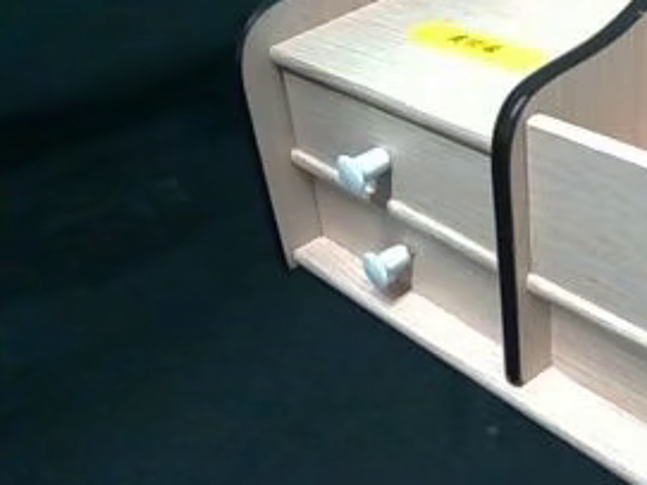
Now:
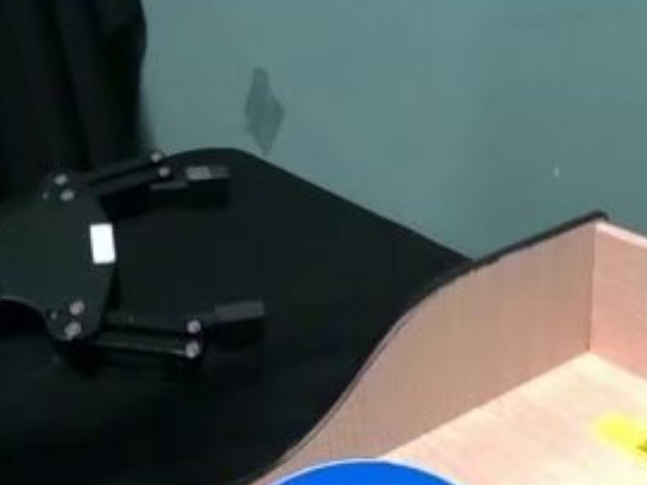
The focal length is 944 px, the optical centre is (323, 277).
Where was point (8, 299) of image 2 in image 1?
out of view
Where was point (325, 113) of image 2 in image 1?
out of view
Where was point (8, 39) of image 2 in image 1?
out of view
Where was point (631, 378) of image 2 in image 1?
out of view
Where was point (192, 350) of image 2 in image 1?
out of view
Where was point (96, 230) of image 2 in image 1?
out of view
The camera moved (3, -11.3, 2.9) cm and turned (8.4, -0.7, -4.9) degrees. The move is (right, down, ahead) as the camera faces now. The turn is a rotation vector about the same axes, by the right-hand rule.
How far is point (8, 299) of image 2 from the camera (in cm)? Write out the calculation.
In image 1: out of view, so can't triangulate
Depth by eye ≈ 33.7 cm
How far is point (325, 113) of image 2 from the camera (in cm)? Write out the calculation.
In image 1: out of view, so can't triangulate
Depth by eye ≈ 73.5 cm
